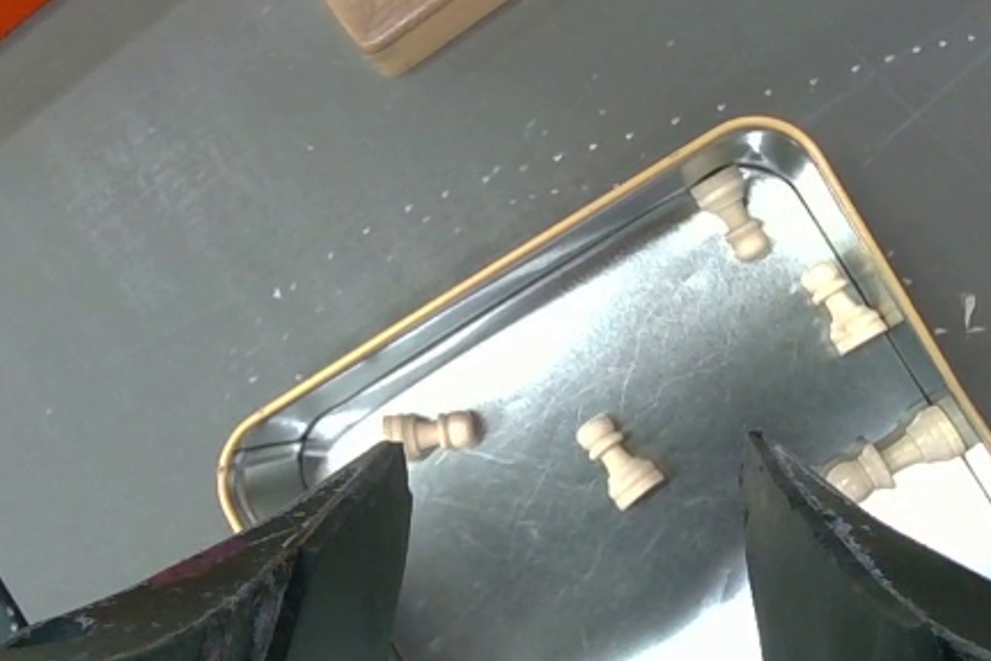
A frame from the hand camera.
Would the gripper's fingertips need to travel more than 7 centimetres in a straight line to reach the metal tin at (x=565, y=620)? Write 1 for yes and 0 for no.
1
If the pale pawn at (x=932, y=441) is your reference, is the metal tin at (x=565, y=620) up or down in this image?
down
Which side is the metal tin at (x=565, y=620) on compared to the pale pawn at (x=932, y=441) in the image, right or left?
left
